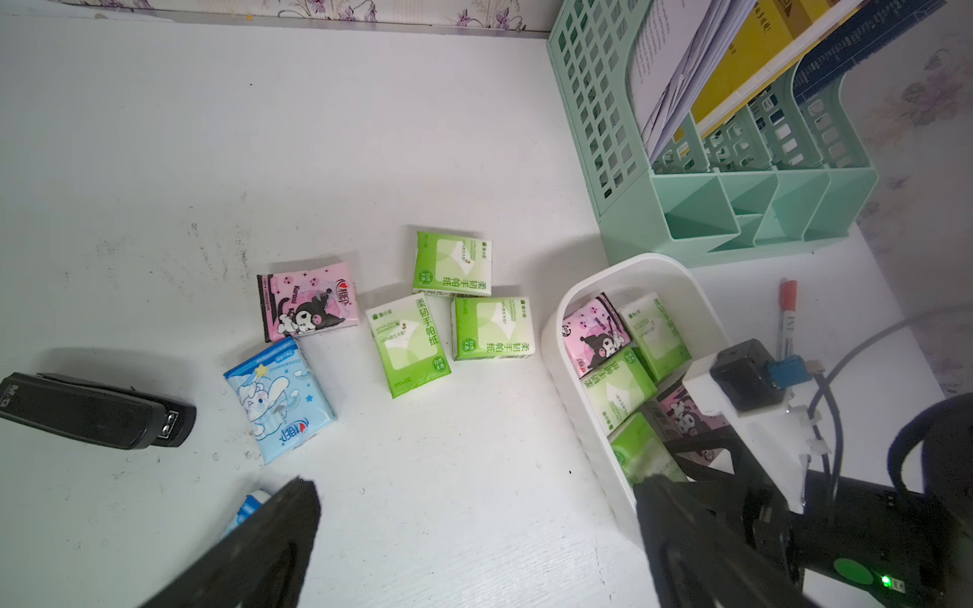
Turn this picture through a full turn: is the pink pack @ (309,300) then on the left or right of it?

Left.

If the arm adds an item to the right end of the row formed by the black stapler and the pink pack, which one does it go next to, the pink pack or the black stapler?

The pink pack.

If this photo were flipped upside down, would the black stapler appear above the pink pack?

Yes.

